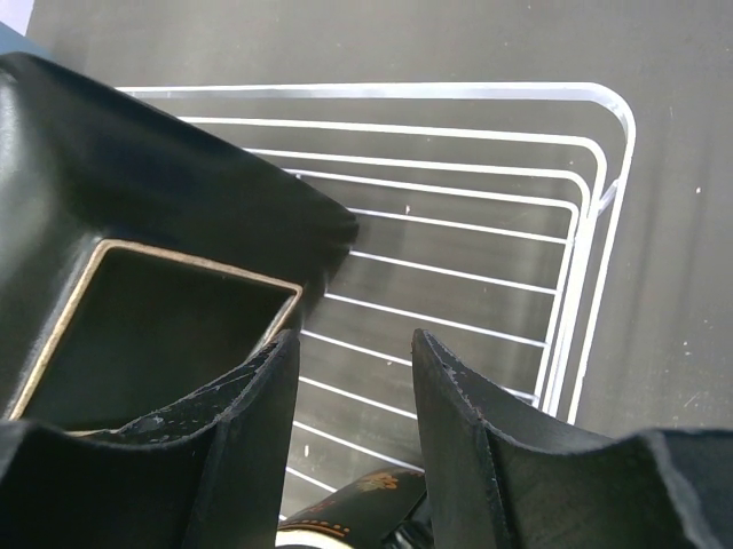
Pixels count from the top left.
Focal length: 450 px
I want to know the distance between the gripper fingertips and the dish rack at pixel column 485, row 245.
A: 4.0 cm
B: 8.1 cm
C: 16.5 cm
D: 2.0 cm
C
